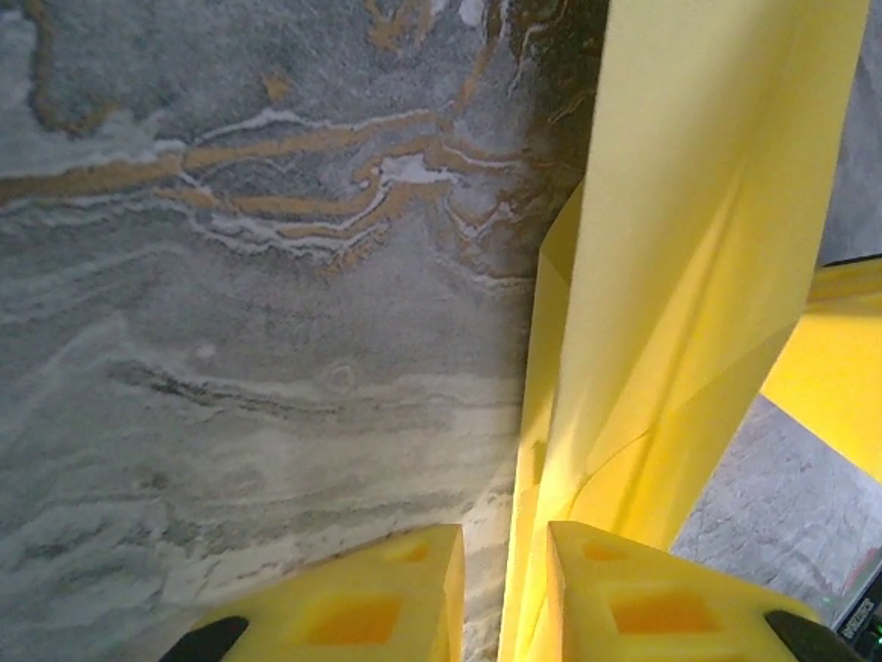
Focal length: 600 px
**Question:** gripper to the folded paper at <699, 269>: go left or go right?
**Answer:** right

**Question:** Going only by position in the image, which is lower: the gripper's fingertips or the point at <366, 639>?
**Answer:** the point at <366, 639>

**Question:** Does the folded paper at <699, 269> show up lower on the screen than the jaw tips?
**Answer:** no

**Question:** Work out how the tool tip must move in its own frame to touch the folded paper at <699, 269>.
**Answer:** 1.5 inches right / 1.2 inches up / 1.7 inches forward

